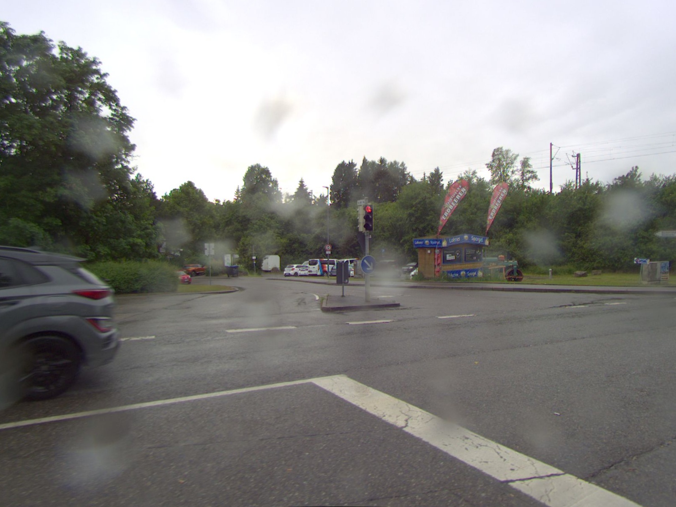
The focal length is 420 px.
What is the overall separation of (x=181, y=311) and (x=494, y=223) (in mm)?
50352

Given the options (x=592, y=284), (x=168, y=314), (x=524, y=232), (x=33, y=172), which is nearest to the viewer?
(x=168, y=314)

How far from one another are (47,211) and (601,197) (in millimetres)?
51334

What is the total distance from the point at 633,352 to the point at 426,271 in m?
20.1

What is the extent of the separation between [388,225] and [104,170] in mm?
41921

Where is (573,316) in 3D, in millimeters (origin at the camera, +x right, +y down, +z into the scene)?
(5995, 1550, 10580)

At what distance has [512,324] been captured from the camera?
9.35 m

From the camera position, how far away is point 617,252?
4068 centimetres

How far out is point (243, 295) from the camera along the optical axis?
571 inches

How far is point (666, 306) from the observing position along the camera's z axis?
1340 cm

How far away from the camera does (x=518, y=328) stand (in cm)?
881

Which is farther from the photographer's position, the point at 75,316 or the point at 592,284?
the point at 592,284

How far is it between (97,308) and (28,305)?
1.99 feet

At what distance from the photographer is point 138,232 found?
74.8ft

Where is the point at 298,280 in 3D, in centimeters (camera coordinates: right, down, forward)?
(-364, 240, 3840)

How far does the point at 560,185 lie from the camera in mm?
53126

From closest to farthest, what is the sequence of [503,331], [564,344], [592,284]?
[564,344] < [503,331] < [592,284]

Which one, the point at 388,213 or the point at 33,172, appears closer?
the point at 33,172

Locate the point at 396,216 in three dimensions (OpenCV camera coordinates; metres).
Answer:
(8.64, -5.25, 61.20)

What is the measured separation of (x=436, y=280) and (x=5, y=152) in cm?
2191

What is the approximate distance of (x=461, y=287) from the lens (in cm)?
1969

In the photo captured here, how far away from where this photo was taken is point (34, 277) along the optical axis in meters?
4.34

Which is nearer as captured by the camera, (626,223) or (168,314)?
(168,314)
